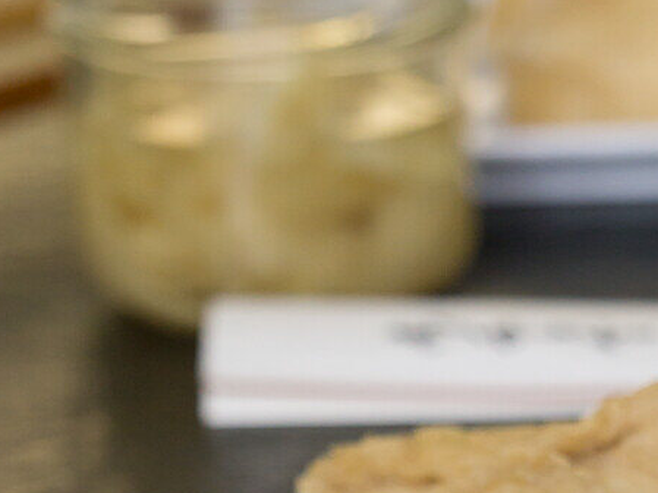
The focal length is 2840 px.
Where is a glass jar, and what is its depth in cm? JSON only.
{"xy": [267, 107], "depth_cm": 53.9}
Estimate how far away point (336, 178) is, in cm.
54.9
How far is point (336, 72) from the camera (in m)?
0.543
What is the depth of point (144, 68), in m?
0.544
